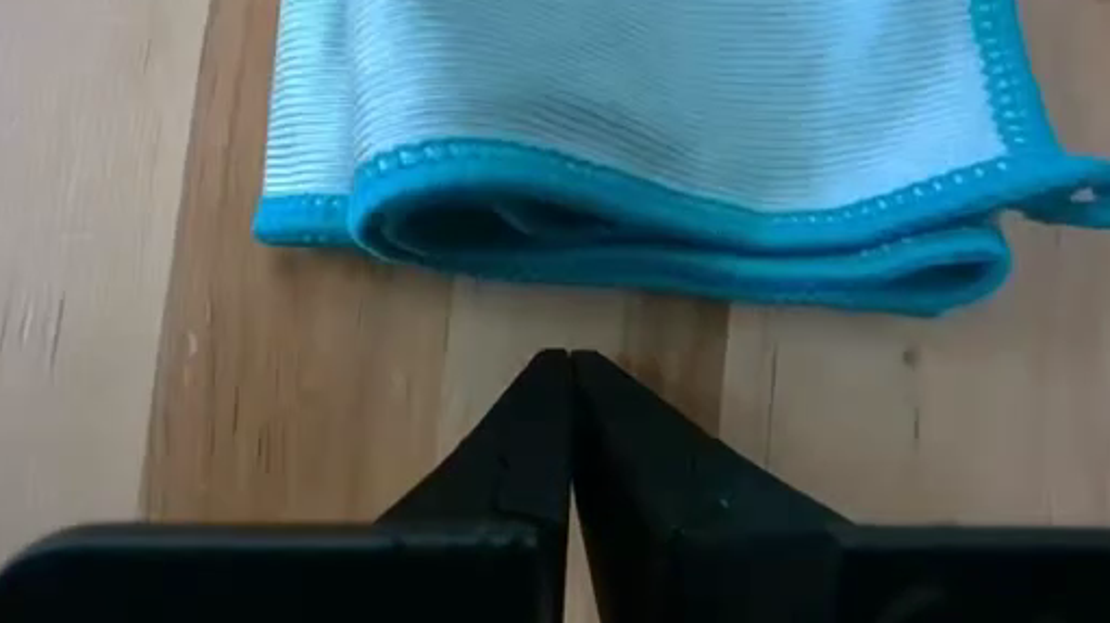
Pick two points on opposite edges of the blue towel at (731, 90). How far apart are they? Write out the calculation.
Real span ≈ 10.0 cm
Endpoints: (274, 90), (1037, 90)
Apparent span = 1037 - 274 = 763 px
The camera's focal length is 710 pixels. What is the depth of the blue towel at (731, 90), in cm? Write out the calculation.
Distance = focal length * real span / apparent span = 710 * 10.0 / 763 = 9.3 cm
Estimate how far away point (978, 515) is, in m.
0.10
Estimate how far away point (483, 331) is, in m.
0.10
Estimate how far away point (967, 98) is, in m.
0.09
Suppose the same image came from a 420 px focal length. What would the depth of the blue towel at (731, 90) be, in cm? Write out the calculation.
Distance = focal length * real span / apparent span = 420 * 10.0 / 763 = 5.5 cm
